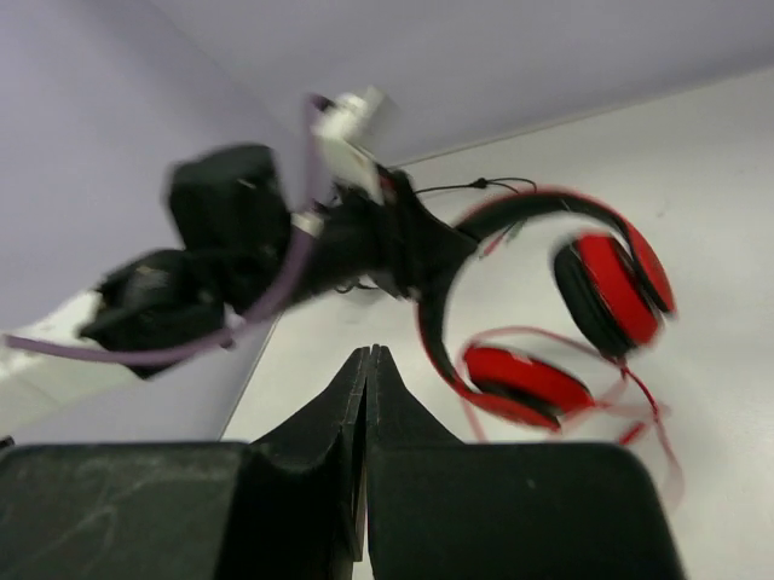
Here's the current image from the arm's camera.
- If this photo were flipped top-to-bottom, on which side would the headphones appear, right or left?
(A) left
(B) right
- B
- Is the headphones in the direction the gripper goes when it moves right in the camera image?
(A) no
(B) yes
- B
